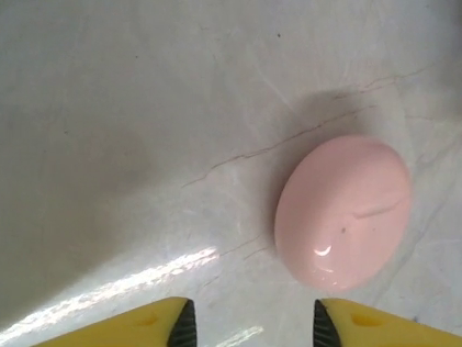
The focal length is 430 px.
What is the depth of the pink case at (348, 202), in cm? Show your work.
True span ≈ 4.7 cm
Edges: (307, 284), (379, 141)
Span in pixels = sqrt((379 - 307)^2 + (284 - 141)^2) = 160 px
Depth = focal length * true span / span in pixels = 430 * 4.7 / 160 = 12.6 cm
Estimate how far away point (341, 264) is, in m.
0.12
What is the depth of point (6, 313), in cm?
9.1
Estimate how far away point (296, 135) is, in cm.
12.7
